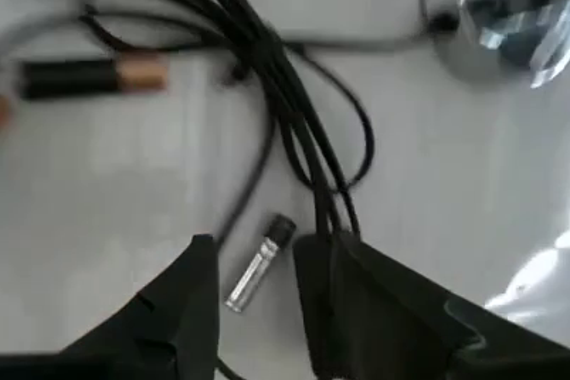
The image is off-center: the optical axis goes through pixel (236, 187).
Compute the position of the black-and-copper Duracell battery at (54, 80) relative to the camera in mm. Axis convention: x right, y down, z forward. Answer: (-61, -36, 157)
